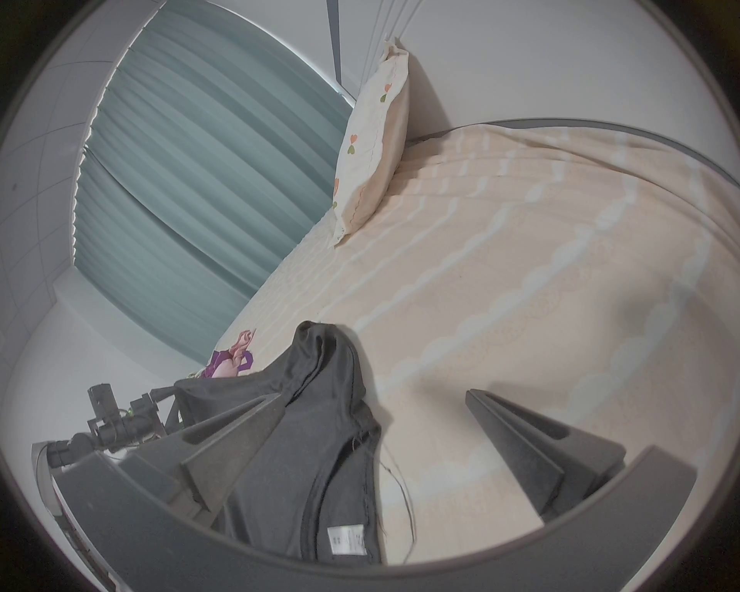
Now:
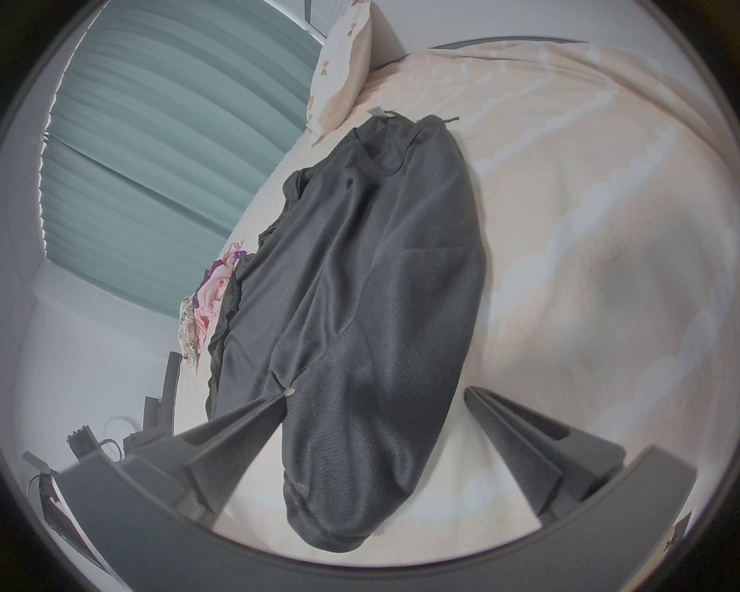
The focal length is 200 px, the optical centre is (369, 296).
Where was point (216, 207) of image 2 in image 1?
[241, 264]
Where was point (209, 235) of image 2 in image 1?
[230, 290]
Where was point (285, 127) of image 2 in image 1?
[315, 195]
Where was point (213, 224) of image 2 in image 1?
[236, 280]
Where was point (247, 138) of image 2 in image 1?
[277, 202]
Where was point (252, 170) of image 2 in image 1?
[280, 233]
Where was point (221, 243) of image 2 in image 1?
[243, 299]
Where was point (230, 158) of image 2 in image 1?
[259, 219]
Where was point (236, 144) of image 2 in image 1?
[265, 206]
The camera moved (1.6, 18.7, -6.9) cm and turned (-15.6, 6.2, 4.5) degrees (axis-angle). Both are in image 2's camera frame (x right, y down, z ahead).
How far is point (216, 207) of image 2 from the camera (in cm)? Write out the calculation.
In image 1: (241, 264)
Lens distortion: too large to triangulate
Estimated depth ≈ 130.3 cm
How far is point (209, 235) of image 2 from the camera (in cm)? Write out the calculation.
In image 1: (230, 290)
Lens distortion: too large to triangulate
Estimated depth ≈ 142.2 cm
